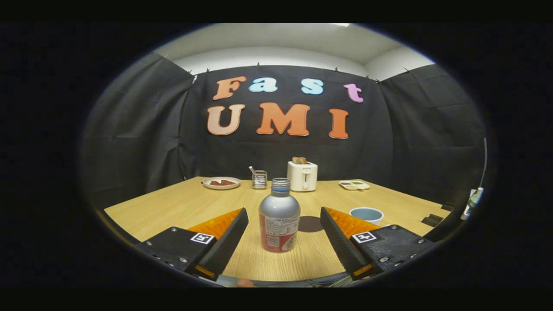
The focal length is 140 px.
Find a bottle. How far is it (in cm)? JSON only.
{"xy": [279, 216], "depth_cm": 18.5}
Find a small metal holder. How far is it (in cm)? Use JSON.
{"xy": [259, 179], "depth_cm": 63.8}
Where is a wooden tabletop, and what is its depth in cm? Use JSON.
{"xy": [173, 207], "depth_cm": 34.5}
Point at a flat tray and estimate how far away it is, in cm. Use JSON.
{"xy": [354, 185], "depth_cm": 64.5}
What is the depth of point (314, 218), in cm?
34.3
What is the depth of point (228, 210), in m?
0.386
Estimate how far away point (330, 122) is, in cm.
79.1
